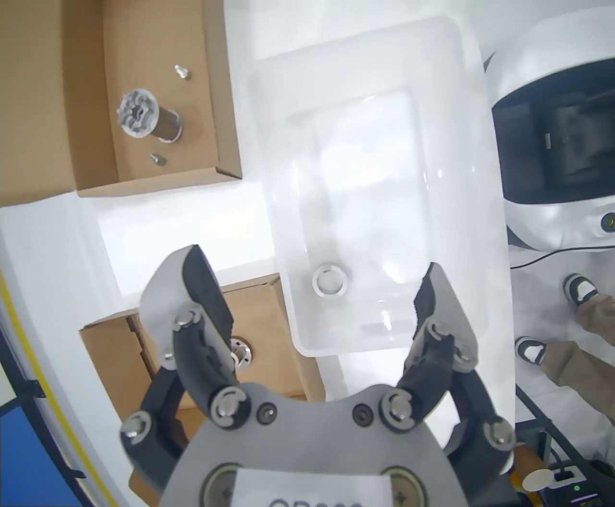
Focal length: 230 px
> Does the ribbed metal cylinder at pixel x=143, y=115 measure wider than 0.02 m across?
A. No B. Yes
B
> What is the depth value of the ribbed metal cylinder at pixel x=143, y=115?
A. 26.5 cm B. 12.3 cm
A
